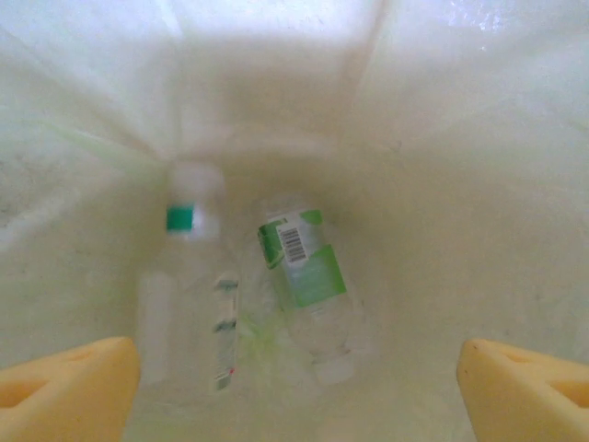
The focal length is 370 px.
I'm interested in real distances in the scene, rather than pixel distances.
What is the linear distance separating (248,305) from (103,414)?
0.239 meters

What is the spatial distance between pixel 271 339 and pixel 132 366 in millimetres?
233

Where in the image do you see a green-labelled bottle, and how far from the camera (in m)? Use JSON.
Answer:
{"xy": [306, 281], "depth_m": 0.286}

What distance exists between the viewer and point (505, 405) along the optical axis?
7.5 cm

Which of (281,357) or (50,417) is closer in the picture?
(50,417)

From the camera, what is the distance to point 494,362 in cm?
7.8

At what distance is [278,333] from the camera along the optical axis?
0.315 m

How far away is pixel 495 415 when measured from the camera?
7.8cm

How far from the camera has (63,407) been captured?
65 millimetres

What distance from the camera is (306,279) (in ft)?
0.939

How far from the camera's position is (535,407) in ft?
0.215

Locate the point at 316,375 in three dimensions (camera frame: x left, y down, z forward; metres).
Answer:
(-0.020, 0.128, 0.306)

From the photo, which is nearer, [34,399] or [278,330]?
[34,399]

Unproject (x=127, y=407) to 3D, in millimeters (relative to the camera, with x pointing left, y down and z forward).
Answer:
(41, 46, 90)

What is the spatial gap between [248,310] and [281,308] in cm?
2.8

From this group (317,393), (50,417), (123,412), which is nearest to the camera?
(50,417)

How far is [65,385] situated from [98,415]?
0.048 feet

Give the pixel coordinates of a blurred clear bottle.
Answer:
(185,295)

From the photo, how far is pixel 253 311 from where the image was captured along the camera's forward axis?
0.316 metres
